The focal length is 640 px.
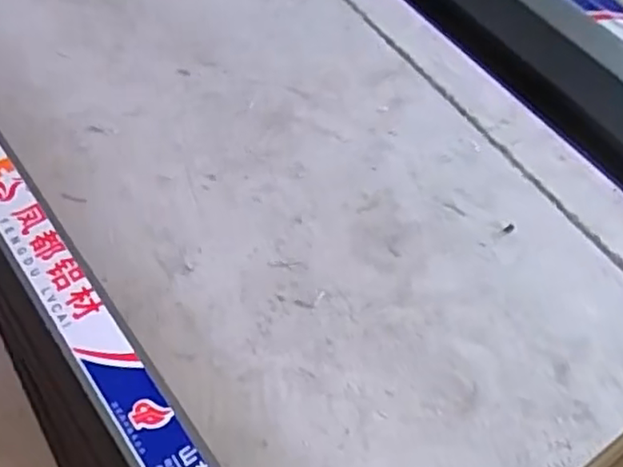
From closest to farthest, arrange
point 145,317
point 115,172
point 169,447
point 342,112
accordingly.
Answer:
point 169,447 → point 145,317 → point 115,172 → point 342,112

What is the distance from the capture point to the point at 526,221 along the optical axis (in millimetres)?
576

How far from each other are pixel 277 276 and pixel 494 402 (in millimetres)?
194

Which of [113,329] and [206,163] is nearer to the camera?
[113,329]

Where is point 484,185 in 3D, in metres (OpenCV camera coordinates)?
(0.152, -0.043, 0.593)

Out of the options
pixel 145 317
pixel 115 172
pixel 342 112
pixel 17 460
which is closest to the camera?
pixel 17 460

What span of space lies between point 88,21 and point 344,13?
0.28 metres

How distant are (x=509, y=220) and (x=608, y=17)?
19.3 cm

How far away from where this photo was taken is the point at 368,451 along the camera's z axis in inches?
18.58

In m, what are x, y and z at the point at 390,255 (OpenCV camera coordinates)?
(0.064, 0.018, 0.549)

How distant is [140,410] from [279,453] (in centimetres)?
15.9

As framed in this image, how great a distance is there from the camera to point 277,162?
1.912 ft

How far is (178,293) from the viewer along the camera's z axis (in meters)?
0.51

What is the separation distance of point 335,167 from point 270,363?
0.649ft

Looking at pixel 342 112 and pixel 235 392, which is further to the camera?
pixel 342 112

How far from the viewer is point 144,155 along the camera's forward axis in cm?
57.0

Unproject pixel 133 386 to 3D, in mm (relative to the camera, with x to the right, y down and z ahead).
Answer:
(-96, 82, 333)

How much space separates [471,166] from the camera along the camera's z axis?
0.60 meters

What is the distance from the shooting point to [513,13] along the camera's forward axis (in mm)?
497

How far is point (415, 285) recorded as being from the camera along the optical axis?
0.54m

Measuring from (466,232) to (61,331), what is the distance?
14.11 inches

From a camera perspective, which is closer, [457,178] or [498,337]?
[498,337]

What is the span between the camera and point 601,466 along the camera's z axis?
0.800 feet
